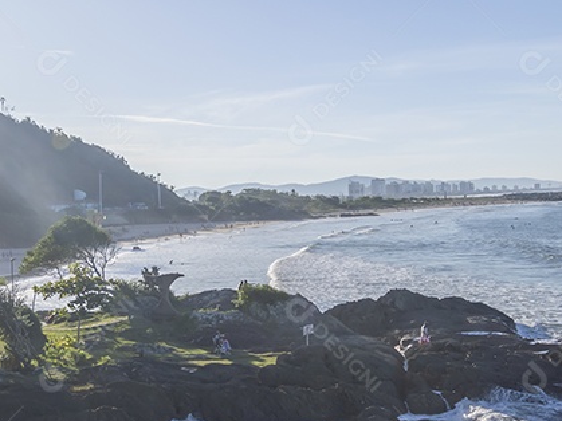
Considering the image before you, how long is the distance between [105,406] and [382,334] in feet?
54.2

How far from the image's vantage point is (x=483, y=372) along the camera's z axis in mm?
25513

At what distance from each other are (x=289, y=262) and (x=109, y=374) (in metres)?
49.9

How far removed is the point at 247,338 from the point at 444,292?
23.2 meters

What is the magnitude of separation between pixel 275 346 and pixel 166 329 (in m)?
4.65

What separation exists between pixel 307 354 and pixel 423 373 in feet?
14.1

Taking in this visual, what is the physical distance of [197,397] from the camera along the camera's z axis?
21.9 metres

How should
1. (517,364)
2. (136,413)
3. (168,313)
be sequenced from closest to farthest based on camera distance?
(136,413) < (517,364) < (168,313)

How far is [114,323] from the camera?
30.7 m

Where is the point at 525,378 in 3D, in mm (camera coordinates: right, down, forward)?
(8094, 5707, 25313)

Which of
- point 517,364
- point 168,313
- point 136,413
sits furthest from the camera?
point 168,313

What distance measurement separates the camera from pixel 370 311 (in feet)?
116

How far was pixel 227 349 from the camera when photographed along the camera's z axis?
27.9 metres

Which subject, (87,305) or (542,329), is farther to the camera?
(542,329)

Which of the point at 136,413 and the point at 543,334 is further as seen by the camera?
the point at 543,334

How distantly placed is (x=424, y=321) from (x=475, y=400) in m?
9.83

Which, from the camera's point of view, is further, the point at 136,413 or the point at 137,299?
the point at 137,299

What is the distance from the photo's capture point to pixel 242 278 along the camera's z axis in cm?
5829

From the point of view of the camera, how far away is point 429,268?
65.0 metres

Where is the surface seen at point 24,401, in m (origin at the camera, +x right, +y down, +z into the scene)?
(-7.08, 5.30, 19.34)

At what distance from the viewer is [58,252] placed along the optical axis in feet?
126

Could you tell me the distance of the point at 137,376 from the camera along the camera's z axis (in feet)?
73.5

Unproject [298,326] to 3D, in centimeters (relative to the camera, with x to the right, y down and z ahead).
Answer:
(66, 509, 3170)
